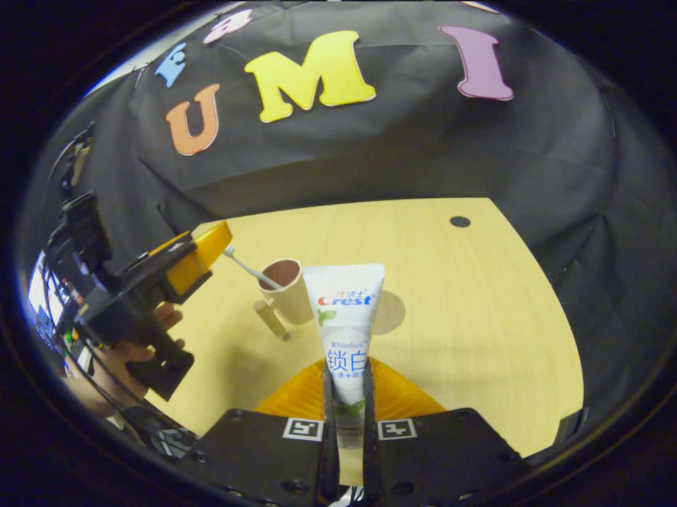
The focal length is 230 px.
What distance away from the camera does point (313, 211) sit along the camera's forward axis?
0.710 metres

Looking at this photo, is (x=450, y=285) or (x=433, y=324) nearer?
(x=433, y=324)

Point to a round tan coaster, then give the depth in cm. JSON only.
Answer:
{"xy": [391, 312], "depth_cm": 34.9}

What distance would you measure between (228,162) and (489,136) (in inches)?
31.99

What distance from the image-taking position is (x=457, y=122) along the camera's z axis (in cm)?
43.7

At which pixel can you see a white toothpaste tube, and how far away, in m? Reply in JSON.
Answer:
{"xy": [347, 310], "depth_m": 0.105}

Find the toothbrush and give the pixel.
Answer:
(254, 272)

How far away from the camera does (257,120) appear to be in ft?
1.803

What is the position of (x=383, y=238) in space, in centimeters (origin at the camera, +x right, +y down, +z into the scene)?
(10.6, -4.1, 52.0)

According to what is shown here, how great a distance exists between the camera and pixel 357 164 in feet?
2.025

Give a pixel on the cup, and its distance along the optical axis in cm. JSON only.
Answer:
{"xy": [288, 288], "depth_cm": 30.3}

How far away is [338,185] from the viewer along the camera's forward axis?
68.4 cm

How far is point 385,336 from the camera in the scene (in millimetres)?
313

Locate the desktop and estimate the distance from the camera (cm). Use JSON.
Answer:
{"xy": [479, 317], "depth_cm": 29.7}

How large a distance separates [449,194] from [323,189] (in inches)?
15.78

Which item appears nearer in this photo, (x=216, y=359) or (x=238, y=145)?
(x=216, y=359)

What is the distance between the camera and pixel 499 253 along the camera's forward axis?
0.397m

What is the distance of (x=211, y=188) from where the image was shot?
72.7 cm

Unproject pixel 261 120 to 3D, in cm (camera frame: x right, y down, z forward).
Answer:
(-24.4, -46.4, 55.2)

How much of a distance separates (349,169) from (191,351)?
67.4cm

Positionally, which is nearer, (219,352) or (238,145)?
(219,352)

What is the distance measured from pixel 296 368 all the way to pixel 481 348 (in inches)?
10.91
